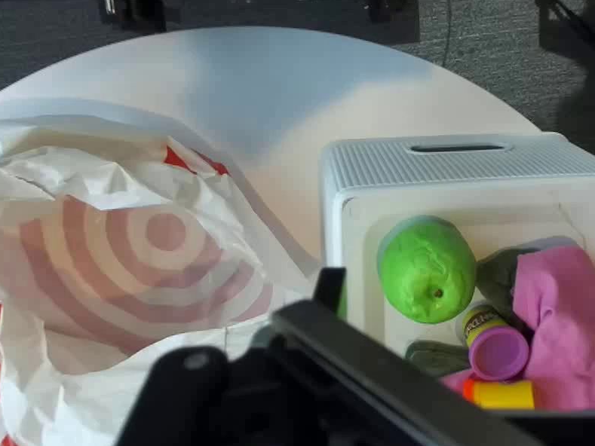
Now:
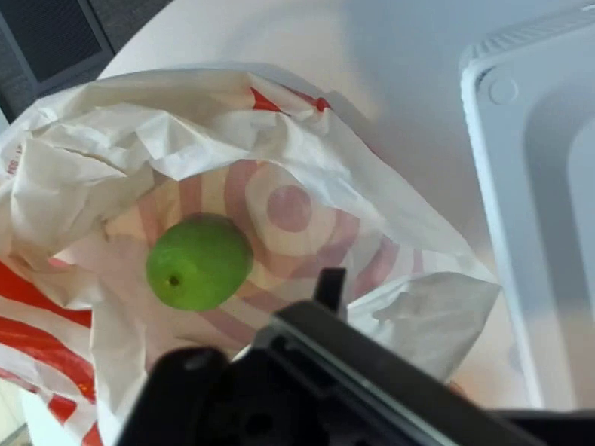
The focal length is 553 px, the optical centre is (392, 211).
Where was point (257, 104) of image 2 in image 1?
[168, 158]
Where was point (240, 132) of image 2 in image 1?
[163, 183]
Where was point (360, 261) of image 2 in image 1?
[218, 279]
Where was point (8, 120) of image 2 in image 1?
out of view
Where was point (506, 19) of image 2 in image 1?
[359, 136]
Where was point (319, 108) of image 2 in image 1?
[219, 172]
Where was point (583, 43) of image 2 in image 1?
[406, 196]
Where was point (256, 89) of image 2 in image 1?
[171, 148]
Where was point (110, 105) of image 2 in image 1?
[62, 149]
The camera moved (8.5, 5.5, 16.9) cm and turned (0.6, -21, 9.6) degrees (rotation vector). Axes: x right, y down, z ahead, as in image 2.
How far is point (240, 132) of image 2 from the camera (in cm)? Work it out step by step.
Same point in image 1: (163, 183)
Lens distortion: small
Corrected for the turn = (163, 183) rotated by (-0.6, 21, -9.6) degrees = (376, 210)
Parallax in x = 376 − 240 = 136 px
Pixels from centre = 376 − 392 = -16 px
Depth = (focal length × move right − pixels from centre × move ahead) ÷ parallax = (553 × 8.5 − (-16) × 16.9) ÷ 136 = (4700.5 − (-270.4)) ÷ 136 = 4970.9 ÷ 136 = 36.6 cm
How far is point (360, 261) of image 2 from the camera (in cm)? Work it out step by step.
Same point in image 1: (218, 279)
Lens distortion: small
Corrected for the turn = (218, 279) rotated by (-0.6, 21, -9.6) degrees = (439, 292)
Parallax in x = 439 − 360 = 79 px
Pixels from centre = 439 − 392 = 47 px
Depth = (focal length × move right − pixels from centre × move ahead) ÷ parallax = (553 × 8.5 − 47 × 16.9) ÷ 79 = (4700.5 − 794.3) ÷ 79 = 3906.2 ÷ 79 = 49.4 cm
